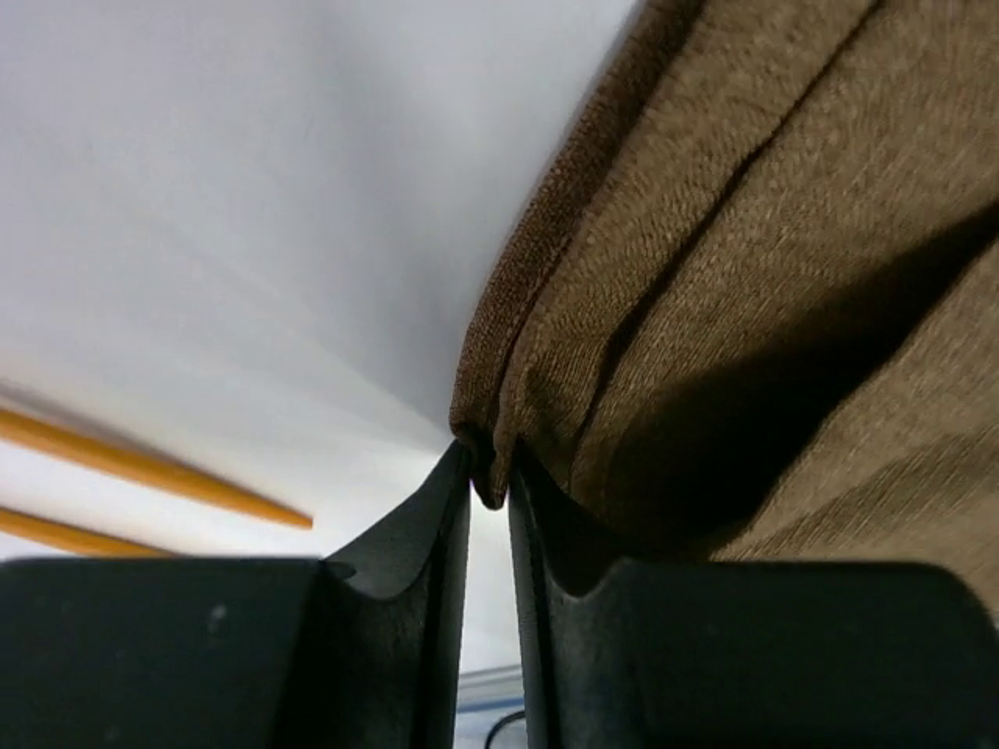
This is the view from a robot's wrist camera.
**Question:** Could you estimate how far the utensils at column 158, row 468 is from the fingertips of the gripper?
A) 5 cm
B) 8 cm
**Answer:** B)

**Question:** State the lateral offset of the napkin at column 750, row 234 with respect to the gripper tips.
A) right: 4 cm
B) left: 4 cm
**Answer:** A)

